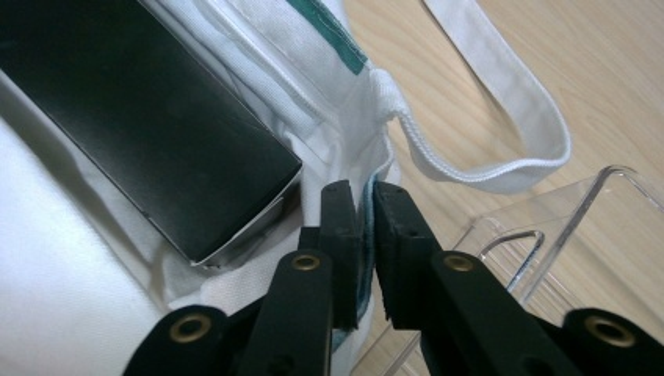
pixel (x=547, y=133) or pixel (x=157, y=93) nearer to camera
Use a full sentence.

Of pixel (x=547, y=133) and pixel (x=157, y=93), the one in front from the camera's view is pixel (x=157, y=93).

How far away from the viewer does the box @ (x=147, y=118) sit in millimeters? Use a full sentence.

The scene depth at the box @ (x=147, y=118) is 110 mm.

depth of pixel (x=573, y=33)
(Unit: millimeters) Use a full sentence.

Pixel (x=573, y=33) appears at a camera distance of 252 mm.

